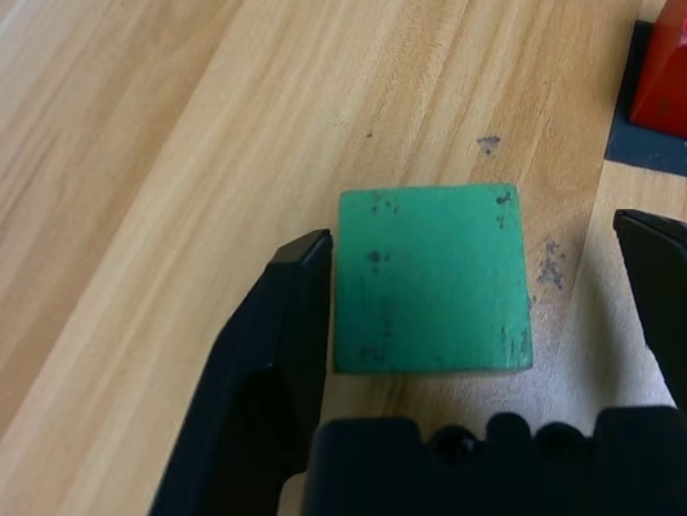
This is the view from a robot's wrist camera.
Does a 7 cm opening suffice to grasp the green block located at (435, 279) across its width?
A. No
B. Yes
B
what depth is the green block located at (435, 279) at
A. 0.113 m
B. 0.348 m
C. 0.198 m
A
